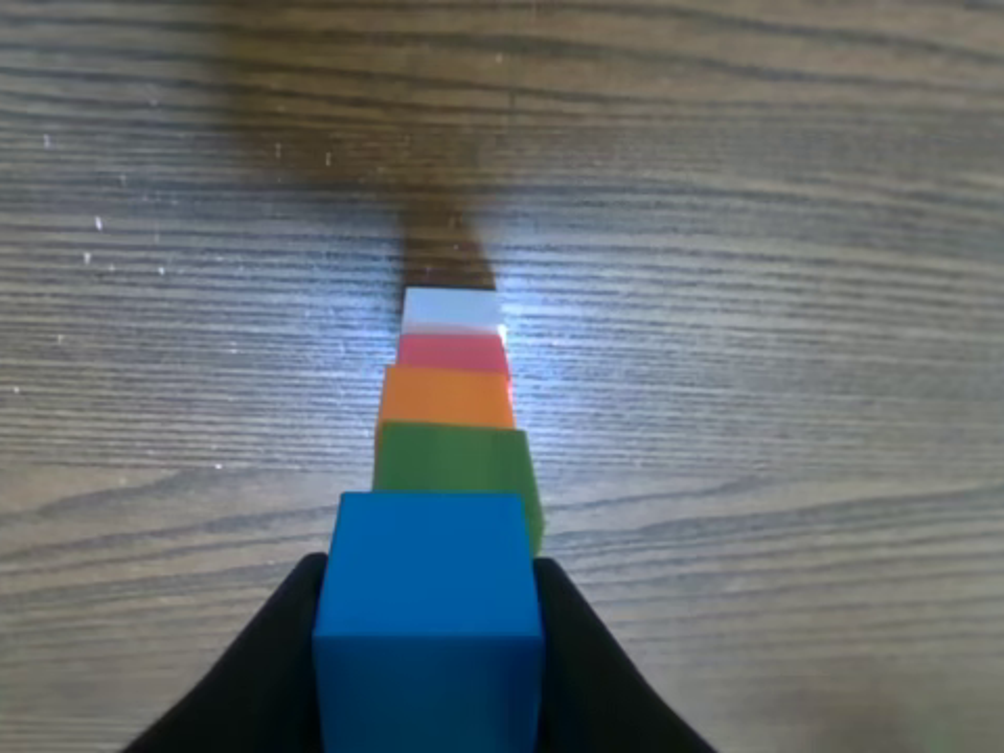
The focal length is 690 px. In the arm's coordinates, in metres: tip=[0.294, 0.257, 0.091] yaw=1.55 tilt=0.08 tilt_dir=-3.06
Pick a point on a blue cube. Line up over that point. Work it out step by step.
Blue cube: at (429, 597)
Spot straight below the gripper: (427, 593)
Gap right in the image ~ 0.000 m
Gap up in the image ~ 0.013 m
Image right, in the arm's axes = (cos(yaw), sin(yaw)) = (cos(1.55), sin(1.55)) = (0.021, 1.000)
Image up, in the arm's axes = (-sin(yaw), cos(yaw)) = (-1.000, 0.021)
Move = gap right * image right + gap up * image up = 0.000 * (0.021, 1.000) + 0.013 * (-1.000, 0.021) = (-0.013, 0.000) m
Goal = tip + move = (0.294, 0.257) + (-0.013, 0.000) = (0.281, 0.257) m
Distance to move = sqrt((-0.013)**2 + 0.000**2) = 0.013 m
Lined up to begin with (within 0.02 m)? 0.013 < 0.02, so yes
